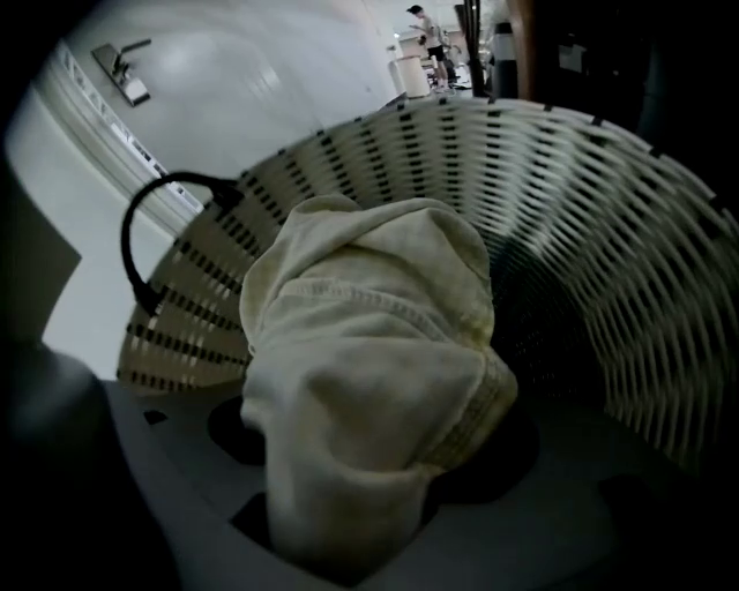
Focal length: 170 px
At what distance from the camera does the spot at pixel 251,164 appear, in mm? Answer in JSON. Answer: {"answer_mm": 541}
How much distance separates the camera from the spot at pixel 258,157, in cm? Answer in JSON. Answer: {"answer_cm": 56.4}
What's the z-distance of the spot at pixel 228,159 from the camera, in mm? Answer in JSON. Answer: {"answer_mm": 444}
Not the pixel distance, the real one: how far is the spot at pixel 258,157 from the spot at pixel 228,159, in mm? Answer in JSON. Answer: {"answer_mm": 155}
